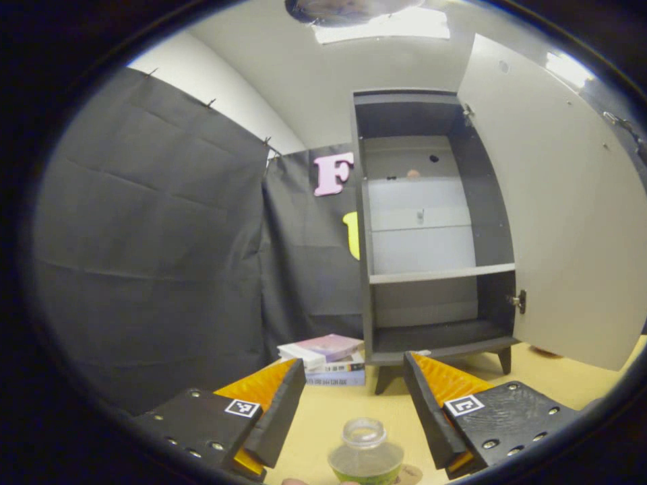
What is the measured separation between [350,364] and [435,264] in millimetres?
481

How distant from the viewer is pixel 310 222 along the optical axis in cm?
125.2

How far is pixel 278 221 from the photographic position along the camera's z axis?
1.272 meters

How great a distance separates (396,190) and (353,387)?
2.606 feet

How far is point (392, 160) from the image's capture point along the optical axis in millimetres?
795

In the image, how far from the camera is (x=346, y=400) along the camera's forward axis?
439 millimetres

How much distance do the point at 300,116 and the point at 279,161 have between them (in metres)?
1.777

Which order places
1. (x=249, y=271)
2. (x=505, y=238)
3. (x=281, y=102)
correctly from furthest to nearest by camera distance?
(x=281, y=102), (x=249, y=271), (x=505, y=238)

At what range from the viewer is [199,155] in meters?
0.933

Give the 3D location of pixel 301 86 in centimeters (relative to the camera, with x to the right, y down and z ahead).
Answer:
(-34.8, -222.0, 202.4)

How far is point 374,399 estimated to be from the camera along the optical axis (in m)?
0.431

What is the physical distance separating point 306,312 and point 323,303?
112mm

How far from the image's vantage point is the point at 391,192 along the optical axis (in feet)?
2.533

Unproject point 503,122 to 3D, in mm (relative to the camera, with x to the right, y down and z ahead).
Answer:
(417, -335, 295)

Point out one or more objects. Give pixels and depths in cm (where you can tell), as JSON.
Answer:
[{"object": "cabinet", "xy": [427, 230], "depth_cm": 71.2}, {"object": "coaster", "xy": [411, 474]}, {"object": "counter", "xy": [347, 417]}, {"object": "bottle", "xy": [366, 459]}]

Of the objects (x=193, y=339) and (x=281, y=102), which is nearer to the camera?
(x=193, y=339)

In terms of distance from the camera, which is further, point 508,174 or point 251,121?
point 251,121

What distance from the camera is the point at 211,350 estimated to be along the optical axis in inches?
31.09
